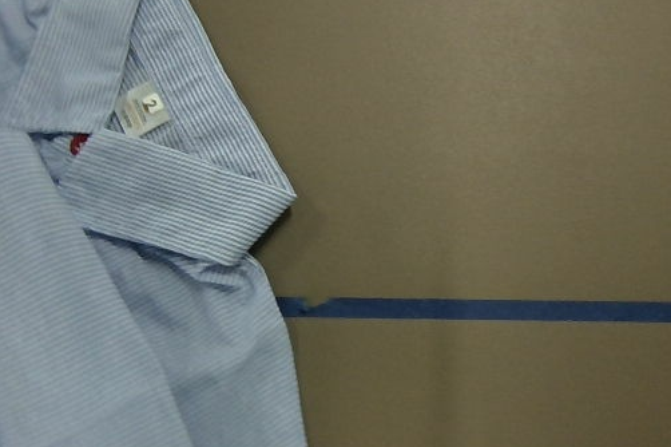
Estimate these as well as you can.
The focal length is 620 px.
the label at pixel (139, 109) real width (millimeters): 24
